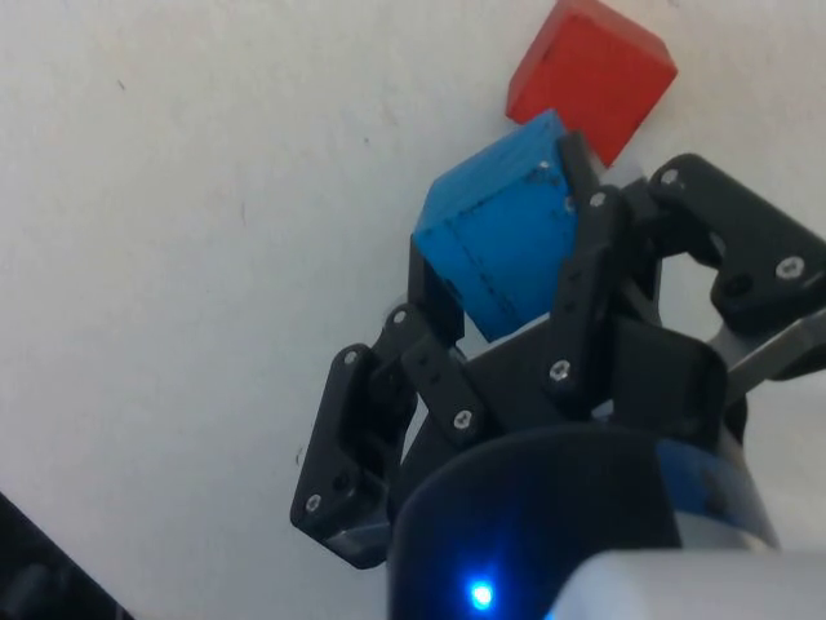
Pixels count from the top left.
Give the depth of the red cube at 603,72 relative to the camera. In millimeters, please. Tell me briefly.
It's 312 mm away.
